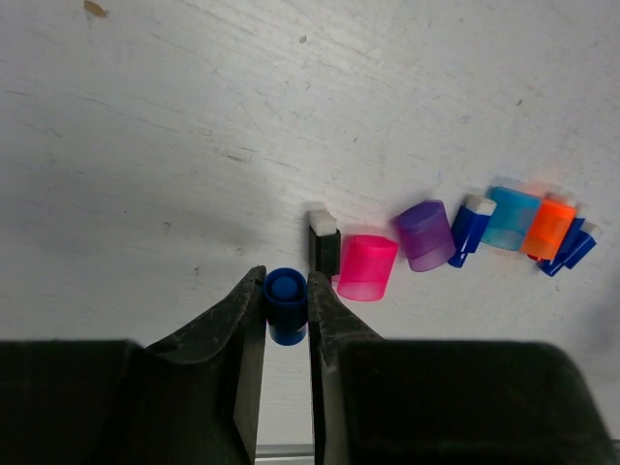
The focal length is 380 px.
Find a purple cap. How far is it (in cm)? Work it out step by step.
Pixel: (422, 228)
Edge pixels: (415, 206), (437, 265)
Size in the image = √((437 − 415)² + (265 − 206)²) = 63 px
True size ≈ 3.3 cm
Depth = focal length × true size / size in the image = 380 × 3.3 / 63 = 19.9 cm
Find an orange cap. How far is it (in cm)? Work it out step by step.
Pixel: (554, 218)
Edge pixels: (536, 257), (561, 203)
Size in the image = √((561 − 536)² + (257 − 203)²) = 60 px
True size ≈ 3.2 cm
Depth = focal length × true size / size in the image = 380 × 3.2 / 60 = 20.3 cm
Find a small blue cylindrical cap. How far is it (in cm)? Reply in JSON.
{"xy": [285, 288], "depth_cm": 12.4}
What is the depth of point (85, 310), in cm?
16.8
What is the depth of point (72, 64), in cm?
12.7
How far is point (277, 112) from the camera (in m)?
0.15
